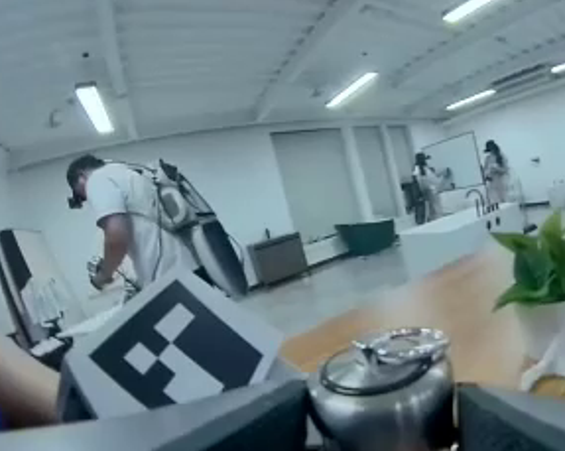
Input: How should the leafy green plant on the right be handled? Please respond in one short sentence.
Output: It should be moved by gently holding its white base rather than its leaves.
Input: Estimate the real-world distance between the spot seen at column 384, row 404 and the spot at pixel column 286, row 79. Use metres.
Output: 3.80
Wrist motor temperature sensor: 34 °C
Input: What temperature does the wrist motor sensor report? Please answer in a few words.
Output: 34 °C
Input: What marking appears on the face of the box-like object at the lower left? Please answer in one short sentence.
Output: It bears a black and white square-patterned marker resembling a fiducial tag.
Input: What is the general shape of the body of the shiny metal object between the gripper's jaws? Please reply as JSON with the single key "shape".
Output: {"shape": "rounded"}
